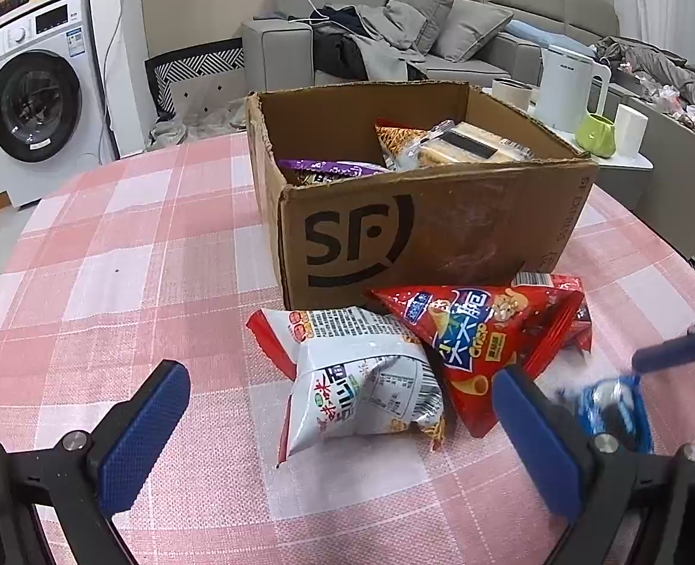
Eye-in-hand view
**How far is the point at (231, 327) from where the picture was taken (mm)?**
225 millimetres.

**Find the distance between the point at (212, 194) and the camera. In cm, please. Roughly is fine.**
34 centimetres.

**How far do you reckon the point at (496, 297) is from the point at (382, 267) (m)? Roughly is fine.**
0.06 metres.

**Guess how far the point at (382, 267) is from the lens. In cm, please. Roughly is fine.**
19 centimetres.

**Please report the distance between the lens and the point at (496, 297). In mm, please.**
152 millimetres.

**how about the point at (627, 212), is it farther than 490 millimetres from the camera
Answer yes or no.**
No.

